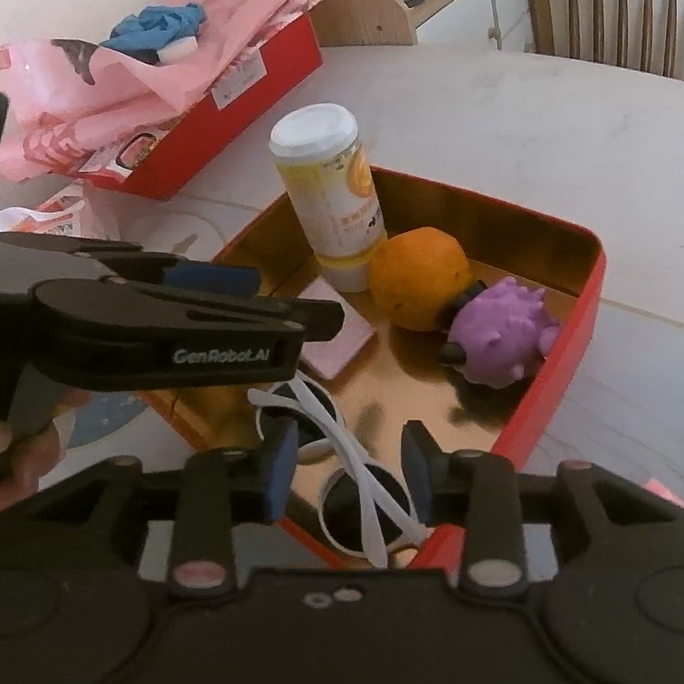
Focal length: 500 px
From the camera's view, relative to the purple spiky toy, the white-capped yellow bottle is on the left.
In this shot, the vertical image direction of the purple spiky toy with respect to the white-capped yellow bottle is down.
